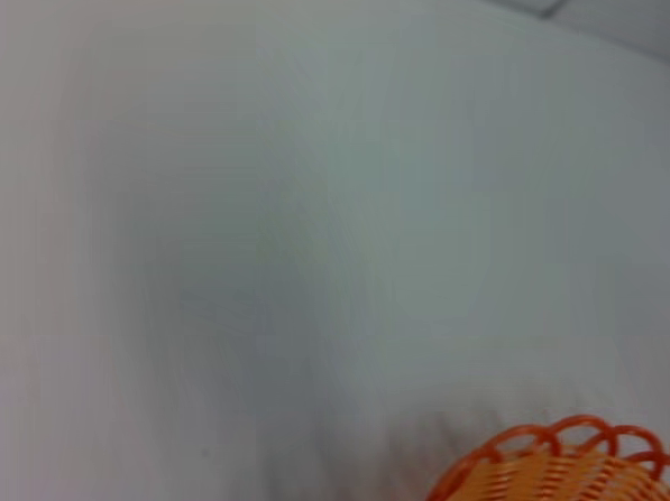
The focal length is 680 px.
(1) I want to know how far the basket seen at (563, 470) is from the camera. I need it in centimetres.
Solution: It's 25.0cm away.
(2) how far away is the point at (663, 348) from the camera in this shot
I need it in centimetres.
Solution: About 38.5cm from the camera.
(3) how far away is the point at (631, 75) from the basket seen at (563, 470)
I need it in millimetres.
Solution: Best guess: 407mm.
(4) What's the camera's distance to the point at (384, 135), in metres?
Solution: The point at (384, 135) sits about 0.334m away.
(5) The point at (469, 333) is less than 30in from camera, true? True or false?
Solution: True
